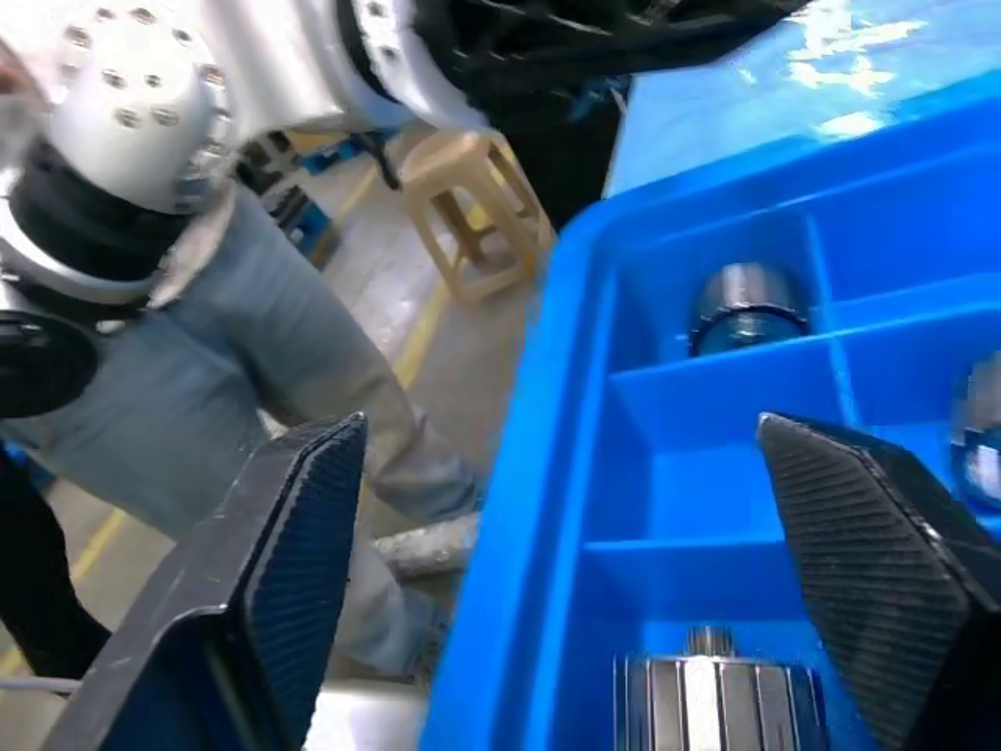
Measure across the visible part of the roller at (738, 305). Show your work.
Physical size ≈ 2.4 cm
Edge pixels: (697, 314), (792, 295)
Size in pixels = √((792 − 697)² + (314 − 295)²) = 97 px
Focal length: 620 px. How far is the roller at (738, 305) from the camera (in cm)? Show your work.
Distance from the camera = focal length × physical size ÷ size in pixels = 620 × 2.4 ÷ 97 = 15.3 cm
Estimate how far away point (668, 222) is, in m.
0.170
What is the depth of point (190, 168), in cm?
18.4
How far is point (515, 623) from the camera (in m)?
0.111
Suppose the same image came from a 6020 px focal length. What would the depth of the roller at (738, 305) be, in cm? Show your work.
Distance from the camera = focal length × physical size ÷ size in pixels = 6020 × 2.4 ÷ 97 = 148.9 cm
